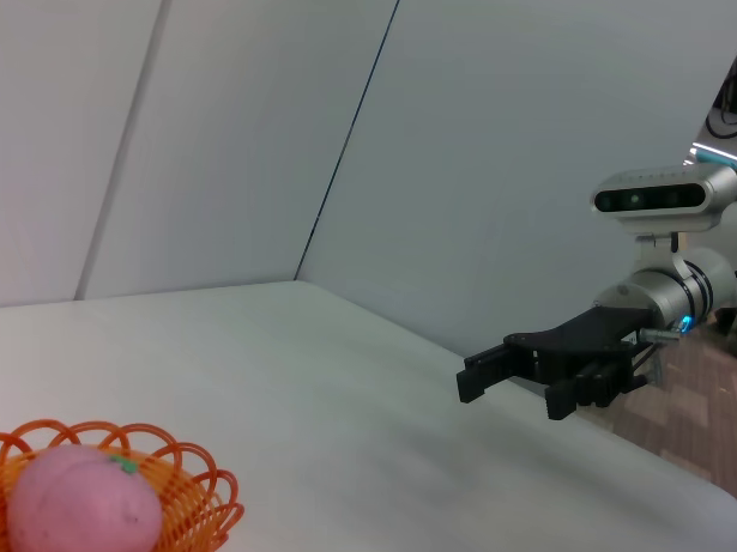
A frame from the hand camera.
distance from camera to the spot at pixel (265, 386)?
62.1cm.
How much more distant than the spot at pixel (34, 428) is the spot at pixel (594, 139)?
Roughly 46.8cm.
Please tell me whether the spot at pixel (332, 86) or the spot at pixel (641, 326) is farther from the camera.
The spot at pixel (332, 86) is more distant.
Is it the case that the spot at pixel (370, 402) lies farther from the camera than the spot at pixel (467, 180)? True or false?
False.
